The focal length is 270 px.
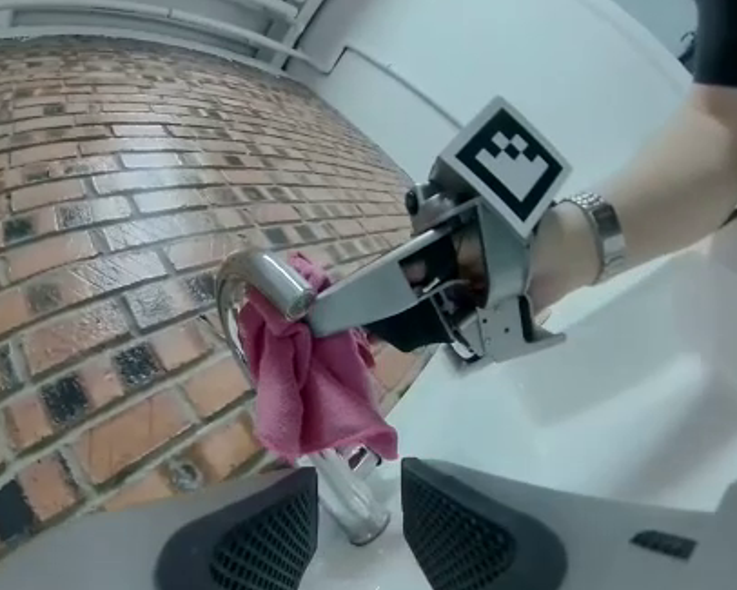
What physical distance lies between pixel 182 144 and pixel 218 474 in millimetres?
614

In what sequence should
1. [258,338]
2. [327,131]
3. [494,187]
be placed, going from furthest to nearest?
[327,131], [258,338], [494,187]

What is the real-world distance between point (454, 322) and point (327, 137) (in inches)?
44.37

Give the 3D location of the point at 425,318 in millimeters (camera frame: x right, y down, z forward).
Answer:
(43, 17, 204)

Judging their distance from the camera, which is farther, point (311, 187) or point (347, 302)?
point (311, 187)

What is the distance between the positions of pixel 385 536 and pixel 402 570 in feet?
0.131

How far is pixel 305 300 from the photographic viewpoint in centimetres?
14.5

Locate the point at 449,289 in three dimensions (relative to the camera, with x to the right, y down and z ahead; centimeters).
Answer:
(5.4, -0.4, 18.2)

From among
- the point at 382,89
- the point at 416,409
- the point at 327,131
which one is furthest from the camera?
the point at 382,89

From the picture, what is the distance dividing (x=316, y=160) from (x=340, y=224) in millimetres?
315

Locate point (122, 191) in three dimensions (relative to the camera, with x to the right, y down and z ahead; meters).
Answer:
(-0.368, -0.172, 0.323)

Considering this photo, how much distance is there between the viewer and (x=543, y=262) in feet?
0.543

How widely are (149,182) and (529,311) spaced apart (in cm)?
54.3

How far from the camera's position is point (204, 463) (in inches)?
8.15

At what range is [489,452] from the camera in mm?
287

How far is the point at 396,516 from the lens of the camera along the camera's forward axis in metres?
0.216

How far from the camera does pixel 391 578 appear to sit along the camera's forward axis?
0.154 metres

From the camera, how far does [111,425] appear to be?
0.173 metres

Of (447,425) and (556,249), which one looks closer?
(556,249)

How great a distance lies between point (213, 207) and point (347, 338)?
401mm

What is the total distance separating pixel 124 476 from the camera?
155 millimetres

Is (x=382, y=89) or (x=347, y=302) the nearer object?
(x=347, y=302)

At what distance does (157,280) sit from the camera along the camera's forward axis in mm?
289
